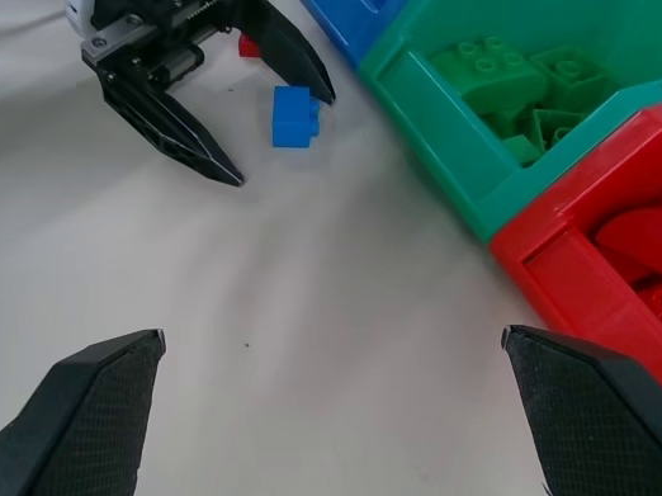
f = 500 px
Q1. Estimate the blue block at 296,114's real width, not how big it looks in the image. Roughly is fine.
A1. roughly 24 mm

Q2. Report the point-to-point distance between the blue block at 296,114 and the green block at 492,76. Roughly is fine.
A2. roughly 95 mm

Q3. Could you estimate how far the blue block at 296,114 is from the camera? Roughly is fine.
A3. roughly 254 mm

